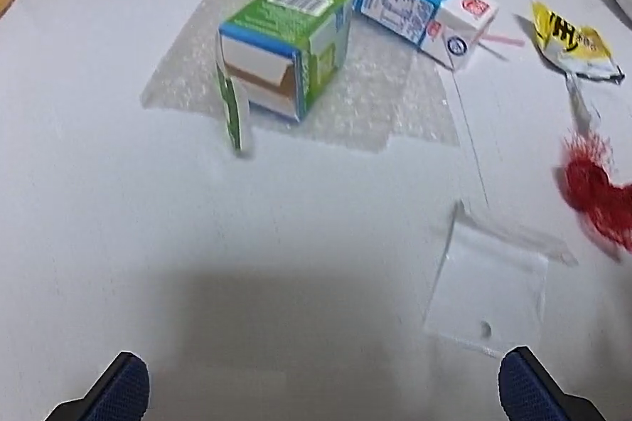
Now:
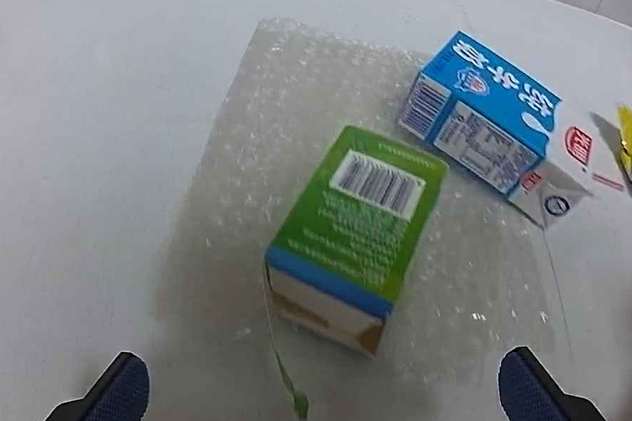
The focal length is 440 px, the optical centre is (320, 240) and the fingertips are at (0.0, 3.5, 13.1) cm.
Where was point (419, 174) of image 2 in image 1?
out of view
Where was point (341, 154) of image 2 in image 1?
out of view
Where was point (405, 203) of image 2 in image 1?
[316, 8]
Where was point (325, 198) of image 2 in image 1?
[262, 5]
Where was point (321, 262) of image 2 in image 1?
[253, 29]
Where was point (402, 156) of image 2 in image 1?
out of view
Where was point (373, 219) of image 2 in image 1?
[293, 14]
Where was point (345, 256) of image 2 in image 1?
[270, 27]
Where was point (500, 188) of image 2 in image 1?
[412, 39]
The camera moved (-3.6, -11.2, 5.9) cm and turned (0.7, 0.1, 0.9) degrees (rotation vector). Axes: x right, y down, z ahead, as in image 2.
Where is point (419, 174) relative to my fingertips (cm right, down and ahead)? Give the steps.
Match in image 1: out of view, so can't triangulate
Depth ≈ 16.9 cm
Right of the camera = (x - centre x) * depth / focal length = (419 - 320) * 16.9 / 440 = 3.8 cm
Down from the camera = (y - centre y) * depth / focal length = (174 - 240) * 16.9 / 440 = -2.5 cm
Offset = (right, down, depth) - fingertips = (3.8, -2.5, 16.9) - (0.0, 3.5, 13.1) = (3.8, -6.0, 3.8) cm
Between the fingers? no
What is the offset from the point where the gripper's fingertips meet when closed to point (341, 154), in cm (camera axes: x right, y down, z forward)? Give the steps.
Match in image 1: out of view, so can't triangulate
Depth ≈ 17.1 cm
Right of the camera = (x - centre x) * depth / focal length = (341 - 320) * 17.1 / 440 = 0.8 cm
Down from the camera = (y - centre y) * depth / focal length = (154 - 240) * 17.1 / 440 = -3.3 cm
Offset = (right, down, depth) - fingertips = (0.8, -3.3, 17.1) - (0.0, 3.5, 13.1) = (0.8, -6.8, 4.0) cm
Between the fingers? no
